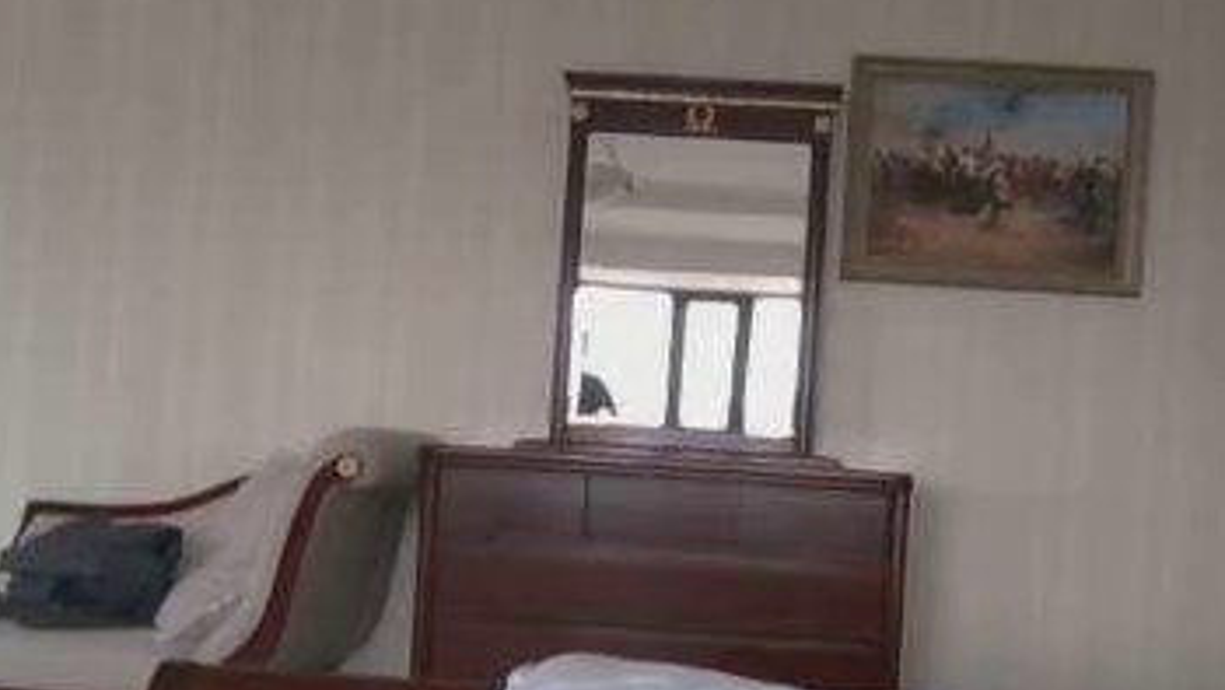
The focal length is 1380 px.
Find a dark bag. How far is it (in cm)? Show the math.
Pixel: (89, 572)
Edge pixels: (78, 520), (78, 625)
Apparent size = 625 - 520 = 105 px
True size ~ 25.3 cm
Depth = focal length * true size / apparent size = 1380 * 25.3 / 105 = 332.5 cm
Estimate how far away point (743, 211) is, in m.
3.675
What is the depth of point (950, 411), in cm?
370.8
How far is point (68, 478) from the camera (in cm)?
375.1
